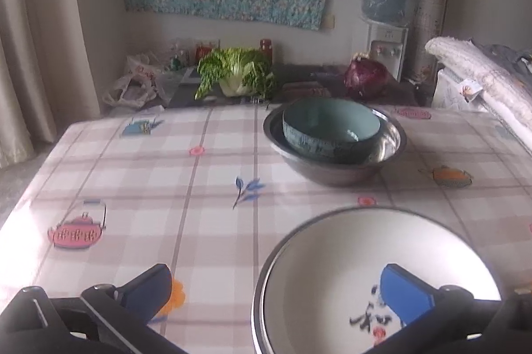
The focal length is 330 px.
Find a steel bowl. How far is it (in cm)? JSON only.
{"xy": [389, 145], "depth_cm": 36.4}
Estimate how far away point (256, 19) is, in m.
1.842
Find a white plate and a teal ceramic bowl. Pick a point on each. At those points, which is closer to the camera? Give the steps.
White plate: at (318, 278), depth ≈ 25.8 cm
Teal ceramic bowl: at (340, 131), depth ≈ 41.3 cm
Depths: 25.8 < 41.3
Closer: white plate
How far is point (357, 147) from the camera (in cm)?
33.6
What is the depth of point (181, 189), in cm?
36.3
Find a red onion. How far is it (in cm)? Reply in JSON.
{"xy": [367, 78], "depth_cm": 62.6}
